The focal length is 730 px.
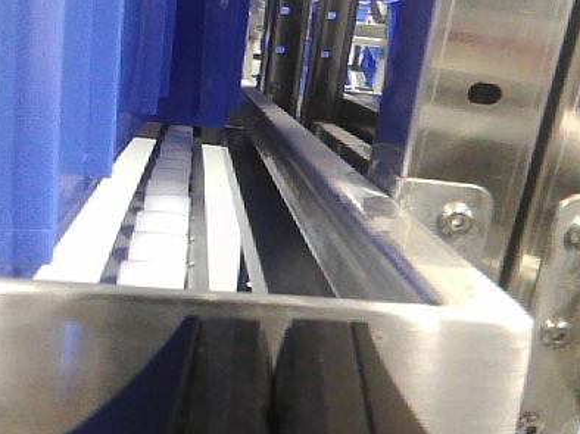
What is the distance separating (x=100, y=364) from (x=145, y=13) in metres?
0.570

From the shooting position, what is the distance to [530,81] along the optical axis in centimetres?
28.0

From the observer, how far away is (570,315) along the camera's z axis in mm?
325

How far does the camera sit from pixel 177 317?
0.120 meters

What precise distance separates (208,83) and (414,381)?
19.85 inches

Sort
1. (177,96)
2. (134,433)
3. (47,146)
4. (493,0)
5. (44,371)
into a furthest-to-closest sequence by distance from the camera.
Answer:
1. (177,96)
2. (493,0)
3. (47,146)
4. (44,371)
5. (134,433)

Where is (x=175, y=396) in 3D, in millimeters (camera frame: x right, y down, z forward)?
(-14, 22, 90)

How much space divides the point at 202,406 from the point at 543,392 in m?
0.285

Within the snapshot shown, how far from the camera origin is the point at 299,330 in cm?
10.8

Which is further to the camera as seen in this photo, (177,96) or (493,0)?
(177,96)

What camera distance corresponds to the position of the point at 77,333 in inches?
5.05

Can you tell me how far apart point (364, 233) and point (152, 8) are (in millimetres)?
495

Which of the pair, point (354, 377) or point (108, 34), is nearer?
point (354, 377)

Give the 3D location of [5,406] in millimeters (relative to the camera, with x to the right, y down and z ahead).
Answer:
(-55, 36, 138)

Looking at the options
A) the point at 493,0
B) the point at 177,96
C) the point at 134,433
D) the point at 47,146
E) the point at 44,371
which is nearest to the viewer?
the point at 134,433

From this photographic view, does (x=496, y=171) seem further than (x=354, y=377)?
Yes

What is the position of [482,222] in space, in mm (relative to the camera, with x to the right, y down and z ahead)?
(78, 2, 300)

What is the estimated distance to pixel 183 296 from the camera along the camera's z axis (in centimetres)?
12.7

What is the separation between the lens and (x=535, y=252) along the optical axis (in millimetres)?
313

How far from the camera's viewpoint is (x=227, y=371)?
0.098m

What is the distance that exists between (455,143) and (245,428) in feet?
0.718

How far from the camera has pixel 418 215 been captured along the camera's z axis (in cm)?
29.3

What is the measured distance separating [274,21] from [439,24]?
32.08 inches
